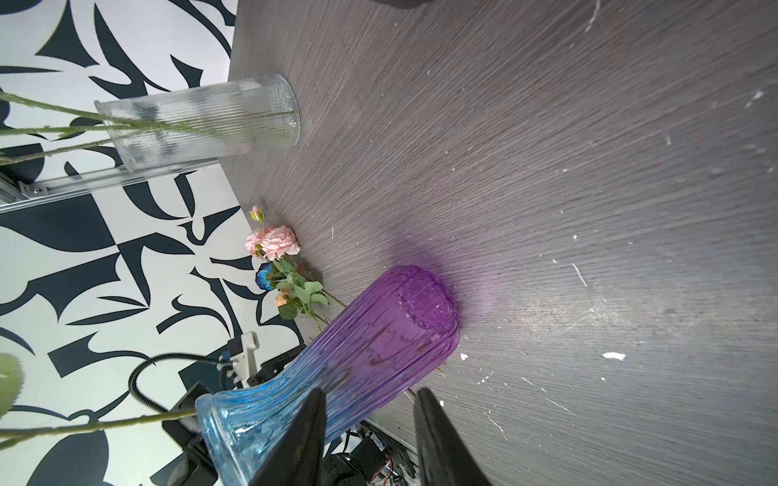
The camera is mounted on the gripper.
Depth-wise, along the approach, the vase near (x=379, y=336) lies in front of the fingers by 122 millimeters.
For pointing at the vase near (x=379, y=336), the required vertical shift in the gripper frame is down.
